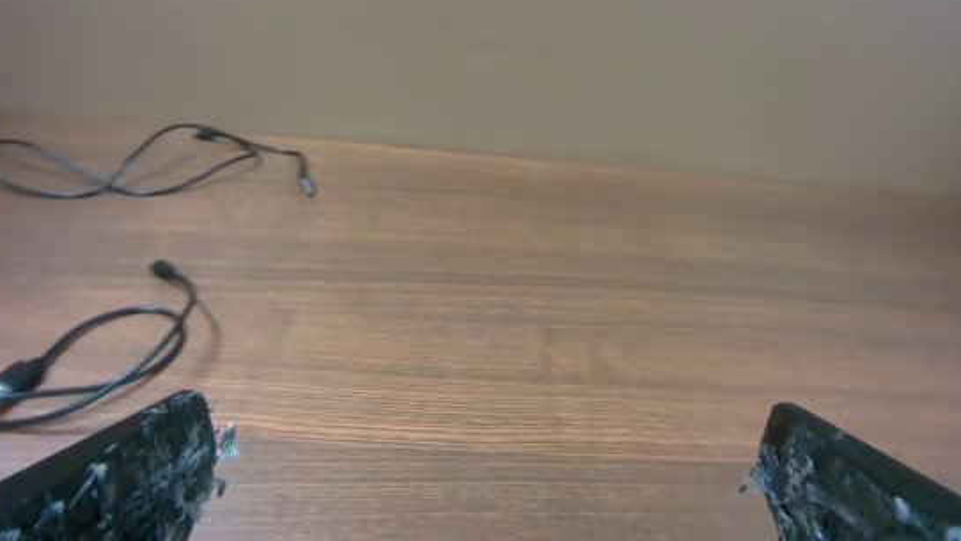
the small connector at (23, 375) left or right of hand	Left
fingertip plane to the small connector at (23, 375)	16.0 centimetres
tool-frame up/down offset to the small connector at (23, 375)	Down: 12.9 centimetres
